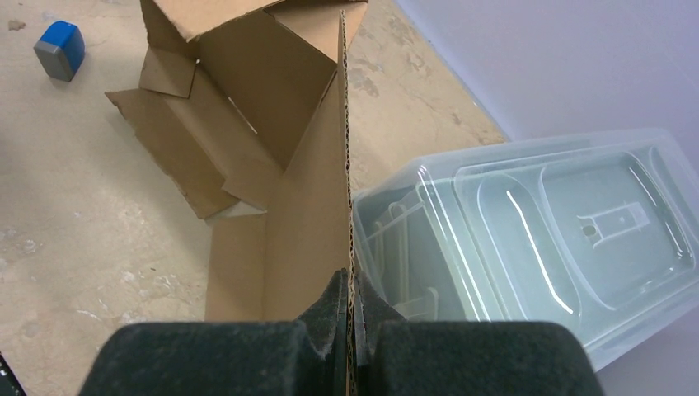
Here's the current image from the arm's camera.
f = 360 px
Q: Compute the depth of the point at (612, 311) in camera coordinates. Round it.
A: 28 cm
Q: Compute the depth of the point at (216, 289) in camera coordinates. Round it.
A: 38 cm
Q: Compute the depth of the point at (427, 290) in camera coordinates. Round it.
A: 28 cm
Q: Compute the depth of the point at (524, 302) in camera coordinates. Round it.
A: 25 cm
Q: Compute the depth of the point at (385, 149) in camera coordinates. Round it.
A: 54 cm
